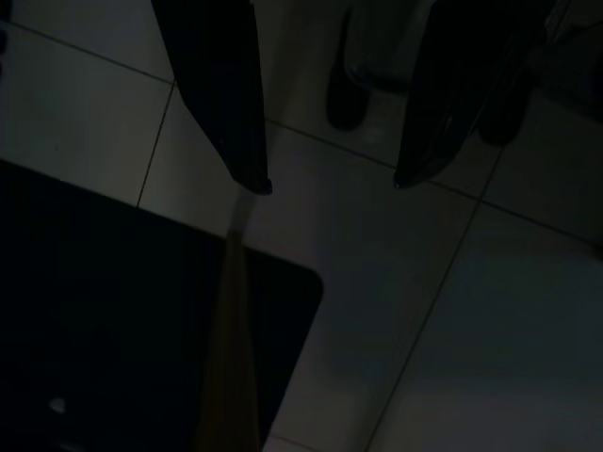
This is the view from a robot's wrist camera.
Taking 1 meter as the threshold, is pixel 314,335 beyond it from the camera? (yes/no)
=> No
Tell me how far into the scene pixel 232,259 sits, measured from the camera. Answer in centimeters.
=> 58.8
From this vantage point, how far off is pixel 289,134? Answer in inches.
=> 26.3
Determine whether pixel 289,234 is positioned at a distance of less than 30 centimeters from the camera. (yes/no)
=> No
